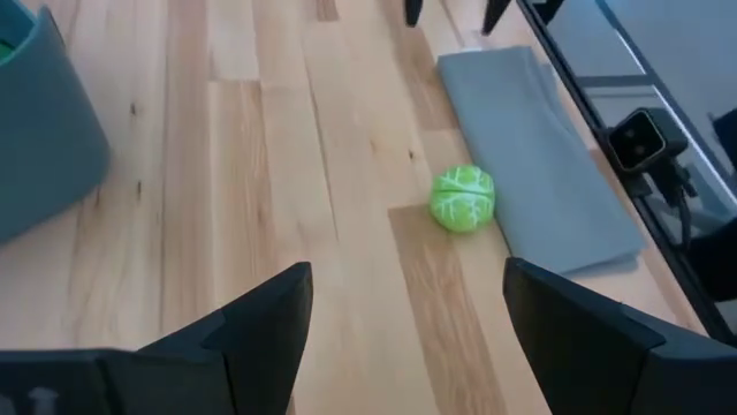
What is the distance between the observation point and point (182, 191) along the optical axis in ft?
0.912

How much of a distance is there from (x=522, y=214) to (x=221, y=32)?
12.90 inches

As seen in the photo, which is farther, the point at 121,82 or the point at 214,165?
the point at 121,82

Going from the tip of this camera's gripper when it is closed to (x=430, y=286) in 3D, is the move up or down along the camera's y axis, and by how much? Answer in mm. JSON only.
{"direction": "down", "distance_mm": 36}

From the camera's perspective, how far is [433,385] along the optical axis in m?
0.244

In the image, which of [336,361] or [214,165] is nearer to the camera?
[336,361]

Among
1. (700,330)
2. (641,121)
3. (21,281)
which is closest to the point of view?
(21,281)

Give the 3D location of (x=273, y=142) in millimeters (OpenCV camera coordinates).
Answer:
(-83, -58, 312)

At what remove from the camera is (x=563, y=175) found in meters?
0.327

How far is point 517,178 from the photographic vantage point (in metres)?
0.320

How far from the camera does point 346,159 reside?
316 mm

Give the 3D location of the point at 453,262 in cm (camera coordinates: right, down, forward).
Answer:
(6.2, 3.9, 28.8)

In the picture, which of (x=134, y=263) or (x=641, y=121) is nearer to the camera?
(x=134, y=263)

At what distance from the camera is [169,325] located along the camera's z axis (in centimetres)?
23.5

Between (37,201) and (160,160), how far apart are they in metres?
0.079

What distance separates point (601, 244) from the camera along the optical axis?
29.4 cm

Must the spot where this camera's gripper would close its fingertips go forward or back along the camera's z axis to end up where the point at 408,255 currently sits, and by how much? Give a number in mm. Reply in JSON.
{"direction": "forward", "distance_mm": 175}

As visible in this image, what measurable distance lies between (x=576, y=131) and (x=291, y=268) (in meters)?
0.357

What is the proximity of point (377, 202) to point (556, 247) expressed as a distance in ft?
0.476

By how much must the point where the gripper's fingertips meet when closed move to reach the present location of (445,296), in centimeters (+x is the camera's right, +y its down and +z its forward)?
(4.3, 4.3, 16.4)

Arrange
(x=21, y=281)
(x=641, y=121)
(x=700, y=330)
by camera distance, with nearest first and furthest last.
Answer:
(x=21, y=281) < (x=700, y=330) < (x=641, y=121)

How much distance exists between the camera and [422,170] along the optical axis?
0.324 metres

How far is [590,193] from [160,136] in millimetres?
361

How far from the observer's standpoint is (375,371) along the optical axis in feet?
0.794

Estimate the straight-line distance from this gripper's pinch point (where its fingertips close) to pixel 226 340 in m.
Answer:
0.059

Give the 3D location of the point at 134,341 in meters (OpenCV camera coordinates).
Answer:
(-0.146, 0.080, 0.227)

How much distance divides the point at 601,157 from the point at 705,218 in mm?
98
